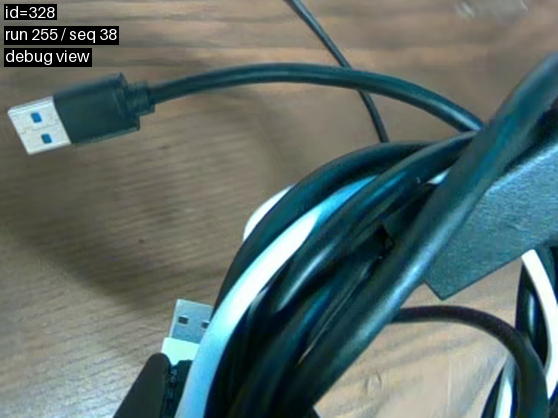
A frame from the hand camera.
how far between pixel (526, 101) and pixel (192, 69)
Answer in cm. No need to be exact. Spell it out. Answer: Twenty-two centimetres
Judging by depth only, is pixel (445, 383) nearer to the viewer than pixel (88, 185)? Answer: No
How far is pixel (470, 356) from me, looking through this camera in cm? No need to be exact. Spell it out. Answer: Thirty-one centimetres
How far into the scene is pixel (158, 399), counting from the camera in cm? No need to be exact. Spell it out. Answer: Seven centimetres
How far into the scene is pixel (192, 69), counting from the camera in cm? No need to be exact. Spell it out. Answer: Twenty-seven centimetres
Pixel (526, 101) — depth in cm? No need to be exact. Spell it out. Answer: Eight centimetres
